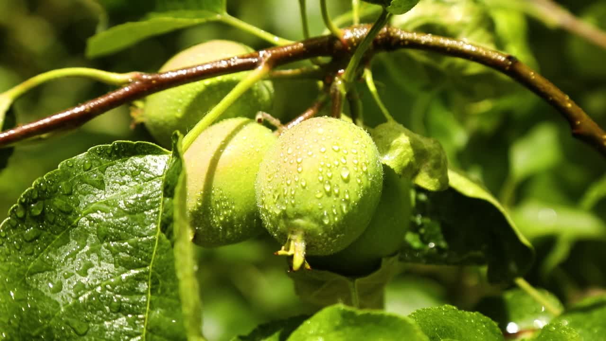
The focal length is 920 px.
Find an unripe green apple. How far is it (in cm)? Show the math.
Pixel: (318, 186)
Edges: (293, 269), (346, 122)
Span in pixels = √((346 − 293)² + (269 − 122)²) = 156 px
Real span ≈ 4.1 cm
Distance from the camera = focal length × real span / span in pixels = 920 × 4.1 / 156 = 24.2 cm
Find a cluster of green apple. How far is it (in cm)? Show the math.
Pixel: (281, 175)
Edges: (151, 97), (398, 246)
Span in pixels = √((398 − 151)² + (246 − 97)²) = 288 px
Real span ≈ 7.9 cm
Distance from the camera = focal length × real span / span in pixels = 920 × 7.9 / 288 = 25.2 cm
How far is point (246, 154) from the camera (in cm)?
25.7
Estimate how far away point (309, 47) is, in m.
0.278
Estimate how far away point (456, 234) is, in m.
0.317
